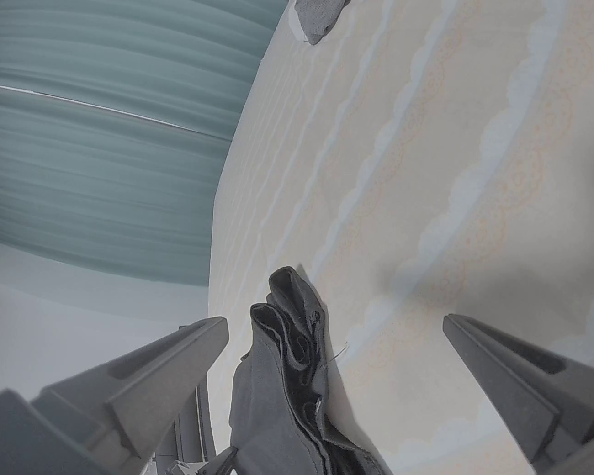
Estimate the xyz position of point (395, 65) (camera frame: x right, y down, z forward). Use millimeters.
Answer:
(70, -125, 136)

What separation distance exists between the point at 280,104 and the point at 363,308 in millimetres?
406

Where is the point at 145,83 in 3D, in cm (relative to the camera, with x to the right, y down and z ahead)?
(-97.4, -90.2, 116.3)

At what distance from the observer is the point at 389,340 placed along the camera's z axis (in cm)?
12.1

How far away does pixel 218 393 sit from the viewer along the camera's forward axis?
560 mm

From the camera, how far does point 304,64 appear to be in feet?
1.056

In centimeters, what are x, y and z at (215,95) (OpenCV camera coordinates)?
(-54.4, -87.8, 131.7)

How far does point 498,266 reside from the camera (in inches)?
2.91

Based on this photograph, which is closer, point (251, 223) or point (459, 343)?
point (459, 343)

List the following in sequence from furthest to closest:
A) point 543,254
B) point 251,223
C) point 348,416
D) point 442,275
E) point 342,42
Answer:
1. point 251,223
2. point 342,42
3. point 348,416
4. point 442,275
5. point 543,254

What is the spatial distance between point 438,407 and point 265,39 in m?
1.657

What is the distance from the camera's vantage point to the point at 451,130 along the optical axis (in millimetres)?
97

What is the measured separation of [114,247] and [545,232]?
2593 millimetres

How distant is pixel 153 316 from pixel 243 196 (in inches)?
84.28

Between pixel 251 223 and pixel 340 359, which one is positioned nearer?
pixel 340 359

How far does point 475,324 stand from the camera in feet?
0.230

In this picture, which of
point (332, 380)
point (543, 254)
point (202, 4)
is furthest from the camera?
point (202, 4)

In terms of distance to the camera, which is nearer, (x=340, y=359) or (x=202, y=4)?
(x=340, y=359)

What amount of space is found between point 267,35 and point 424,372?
164.0cm

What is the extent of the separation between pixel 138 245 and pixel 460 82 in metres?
2.445

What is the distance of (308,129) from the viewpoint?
0.264 meters

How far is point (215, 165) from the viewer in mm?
1654

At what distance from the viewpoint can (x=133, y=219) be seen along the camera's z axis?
5.920 feet
